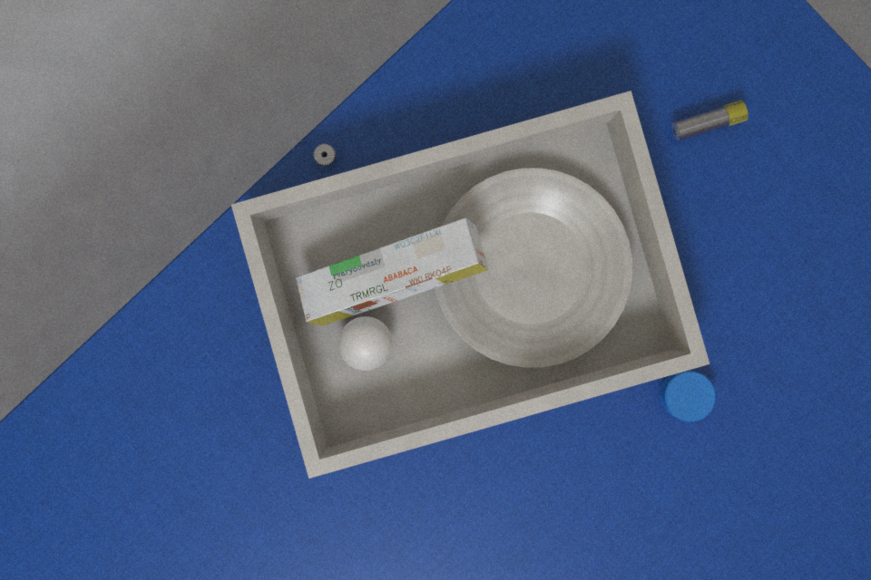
(1) How far into the scene is the cylinder @ (688, 395), counting from the camera, in centimetres? Digits only.
Solution: 94
(2) How far into the scene is the gear @ (327, 159), counting from the camera, in centimetres? Digits only.
Solution: 95
(3) How far into the scene is the box @ (392, 273), counting from the camera, in centimetres? Digits only.
Solution: 89
(4) How far into the scene is the ball @ (365, 343), counting from the camera, in centimetres? Digits only.
Solution: 91
(5) How far into the scene is the point at (466, 399), counting from the camera, in centimetres? Digits only.
Solution: 96
(6) How far into the scene is the point at (692, 381), counting from the camera, in centimetres? Digits only.
Solution: 94
